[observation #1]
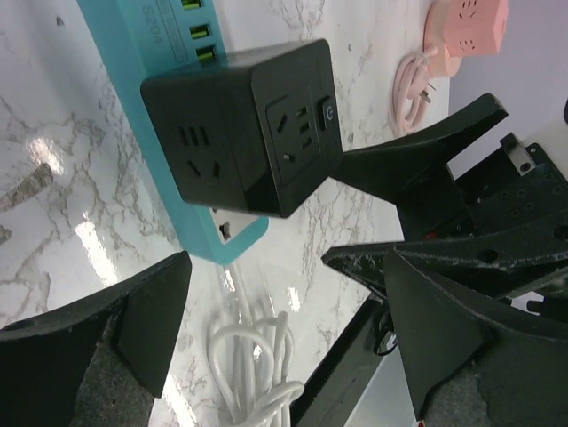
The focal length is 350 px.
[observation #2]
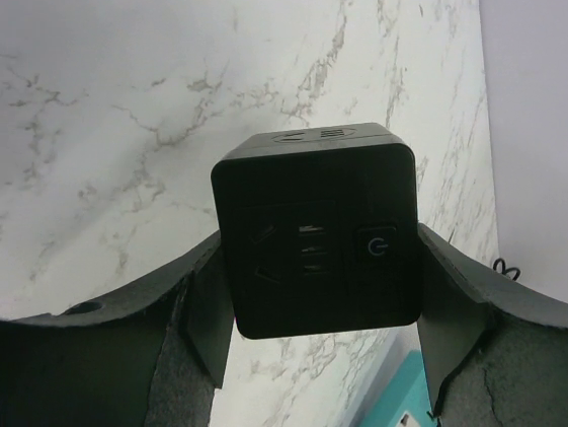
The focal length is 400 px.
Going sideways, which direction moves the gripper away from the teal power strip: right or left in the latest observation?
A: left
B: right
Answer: A
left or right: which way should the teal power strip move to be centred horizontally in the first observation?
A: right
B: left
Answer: A
